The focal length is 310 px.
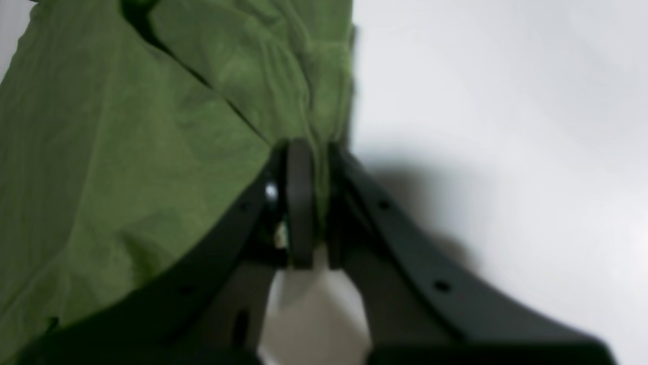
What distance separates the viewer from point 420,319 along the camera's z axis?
5.8cm

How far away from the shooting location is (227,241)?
71 mm

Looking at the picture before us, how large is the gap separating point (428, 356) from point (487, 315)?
20 millimetres

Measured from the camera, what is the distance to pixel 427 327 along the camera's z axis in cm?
5.6

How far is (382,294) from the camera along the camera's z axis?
7.5 centimetres

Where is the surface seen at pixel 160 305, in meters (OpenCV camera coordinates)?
(-0.029, 0.022, 0.054)

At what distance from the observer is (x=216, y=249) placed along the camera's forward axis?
0.225 ft

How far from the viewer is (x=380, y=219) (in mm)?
76

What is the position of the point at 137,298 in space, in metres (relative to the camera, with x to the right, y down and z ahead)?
(-0.034, 0.021, 0.055)

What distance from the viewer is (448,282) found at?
0.059 meters

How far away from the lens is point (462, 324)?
5.1 cm

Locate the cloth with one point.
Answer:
(315, 113)
